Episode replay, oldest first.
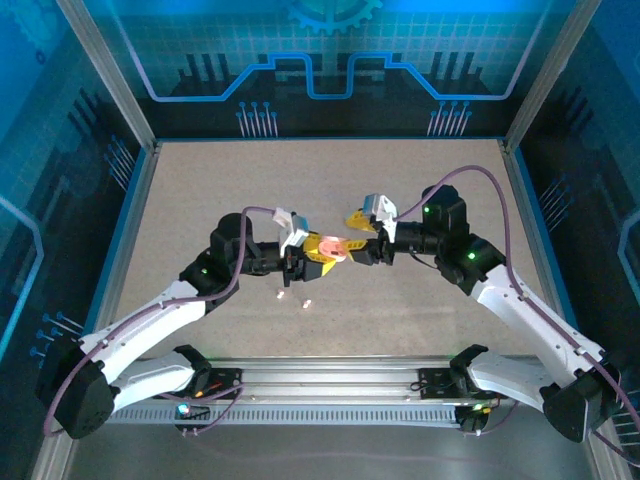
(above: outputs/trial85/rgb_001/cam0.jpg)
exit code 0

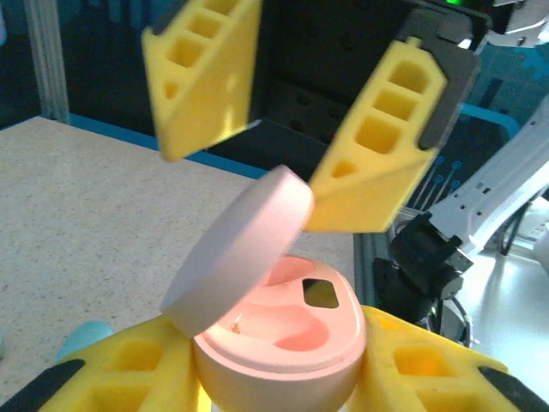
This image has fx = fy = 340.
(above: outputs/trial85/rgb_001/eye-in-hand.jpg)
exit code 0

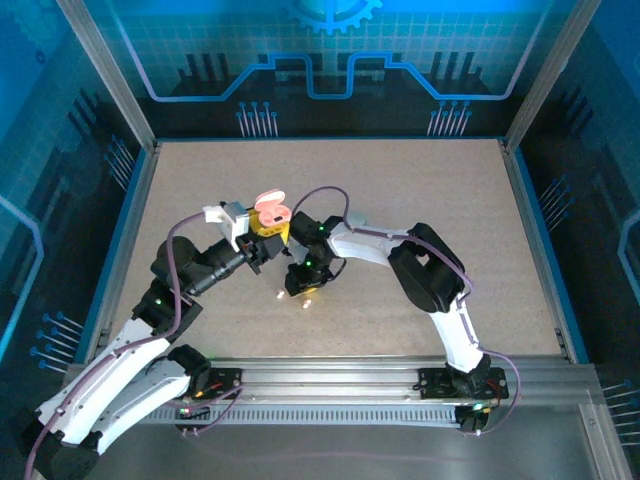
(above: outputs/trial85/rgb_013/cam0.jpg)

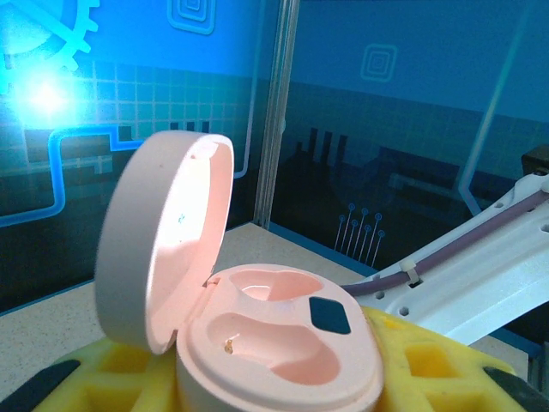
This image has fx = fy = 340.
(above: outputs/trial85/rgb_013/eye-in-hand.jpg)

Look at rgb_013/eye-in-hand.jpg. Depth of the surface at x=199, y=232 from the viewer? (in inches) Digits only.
3.6
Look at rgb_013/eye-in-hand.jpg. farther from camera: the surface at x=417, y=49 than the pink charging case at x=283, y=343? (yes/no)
Yes
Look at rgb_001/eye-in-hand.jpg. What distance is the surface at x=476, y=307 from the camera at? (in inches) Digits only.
20.9
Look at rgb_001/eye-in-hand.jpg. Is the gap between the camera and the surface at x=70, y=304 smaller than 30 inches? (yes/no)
Yes
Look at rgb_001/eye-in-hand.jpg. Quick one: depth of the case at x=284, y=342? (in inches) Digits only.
2.7
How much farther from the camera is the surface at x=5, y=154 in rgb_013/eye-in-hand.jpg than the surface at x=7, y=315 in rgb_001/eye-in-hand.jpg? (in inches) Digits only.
5.8
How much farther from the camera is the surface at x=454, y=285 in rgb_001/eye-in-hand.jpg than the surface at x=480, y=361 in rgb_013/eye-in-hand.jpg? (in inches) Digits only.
12.7
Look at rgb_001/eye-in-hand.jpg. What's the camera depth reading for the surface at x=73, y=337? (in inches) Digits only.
12.7
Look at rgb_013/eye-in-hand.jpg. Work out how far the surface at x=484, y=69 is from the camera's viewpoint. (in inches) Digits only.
24.6
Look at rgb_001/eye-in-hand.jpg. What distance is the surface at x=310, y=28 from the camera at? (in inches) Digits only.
5.1
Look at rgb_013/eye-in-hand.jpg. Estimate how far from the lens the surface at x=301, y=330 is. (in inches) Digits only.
2.6
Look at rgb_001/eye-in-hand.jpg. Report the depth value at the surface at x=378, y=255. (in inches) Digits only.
22.7
